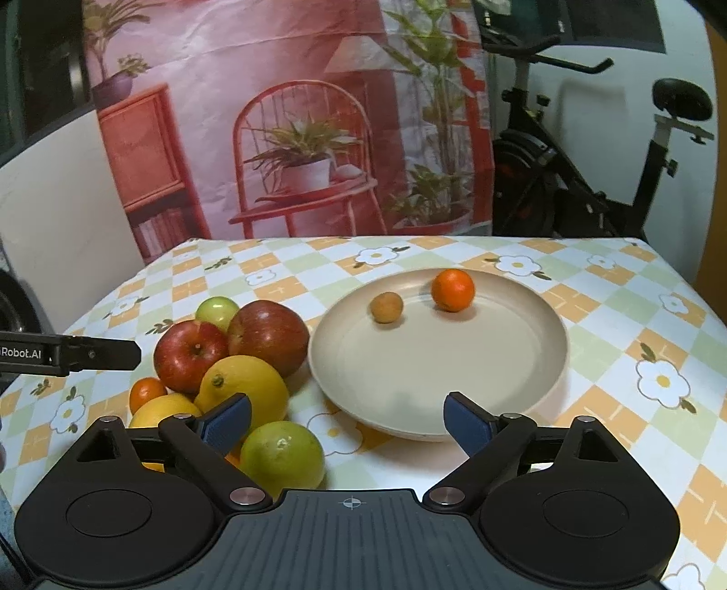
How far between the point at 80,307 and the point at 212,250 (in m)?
0.94

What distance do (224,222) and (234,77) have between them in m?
0.41

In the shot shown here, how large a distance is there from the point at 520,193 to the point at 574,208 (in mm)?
246

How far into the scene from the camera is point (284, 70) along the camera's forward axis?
72.9 cm

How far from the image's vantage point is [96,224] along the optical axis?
944 mm

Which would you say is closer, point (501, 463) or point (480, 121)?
point (501, 463)

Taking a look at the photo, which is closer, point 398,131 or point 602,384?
point 602,384

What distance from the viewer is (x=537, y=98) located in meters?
0.87

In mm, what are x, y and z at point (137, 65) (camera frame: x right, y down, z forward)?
(-540, -647, 556)

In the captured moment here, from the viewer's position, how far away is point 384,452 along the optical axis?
195 millimetres

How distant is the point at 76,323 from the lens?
1.439ft

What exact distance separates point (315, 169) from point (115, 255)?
798mm

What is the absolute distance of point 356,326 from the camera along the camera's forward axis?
29.7cm

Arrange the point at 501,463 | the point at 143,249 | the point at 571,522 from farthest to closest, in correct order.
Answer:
the point at 143,249, the point at 501,463, the point at 571,522

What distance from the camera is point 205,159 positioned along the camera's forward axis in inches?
30.32

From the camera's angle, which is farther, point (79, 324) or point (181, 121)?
point (181, 121)

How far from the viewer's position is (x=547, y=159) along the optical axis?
945 mm

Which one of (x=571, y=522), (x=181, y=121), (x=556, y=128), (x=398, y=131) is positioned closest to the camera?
(x=571, y=522)

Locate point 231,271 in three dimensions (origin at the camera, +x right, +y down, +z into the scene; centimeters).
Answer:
(-17.1, -6.8, 47.7)

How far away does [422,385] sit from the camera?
0.760 ft

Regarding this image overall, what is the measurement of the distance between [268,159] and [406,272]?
2.314ft

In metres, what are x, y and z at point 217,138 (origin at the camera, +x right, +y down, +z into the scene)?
(-0.343, -0.472, 0.757)

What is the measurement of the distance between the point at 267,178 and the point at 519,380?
0.86 m
